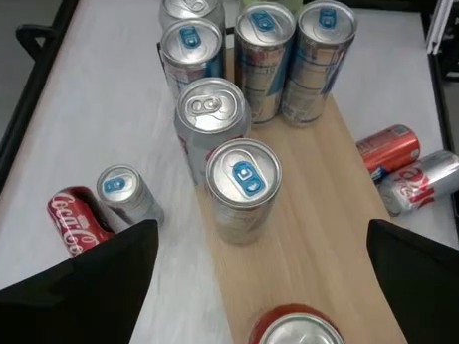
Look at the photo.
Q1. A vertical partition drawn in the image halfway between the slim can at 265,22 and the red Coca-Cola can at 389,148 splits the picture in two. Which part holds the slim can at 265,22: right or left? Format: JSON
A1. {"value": "left"}

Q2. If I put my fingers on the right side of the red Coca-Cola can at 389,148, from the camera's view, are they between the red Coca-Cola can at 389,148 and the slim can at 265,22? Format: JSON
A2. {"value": "no"}

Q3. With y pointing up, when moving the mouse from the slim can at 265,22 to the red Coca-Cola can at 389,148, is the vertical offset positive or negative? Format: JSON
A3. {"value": "negative"}

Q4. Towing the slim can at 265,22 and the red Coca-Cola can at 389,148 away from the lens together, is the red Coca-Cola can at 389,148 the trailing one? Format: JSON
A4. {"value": "no"}

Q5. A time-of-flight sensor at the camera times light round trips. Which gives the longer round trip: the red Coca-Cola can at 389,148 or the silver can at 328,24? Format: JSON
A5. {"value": "the red Coca-Cola can"}

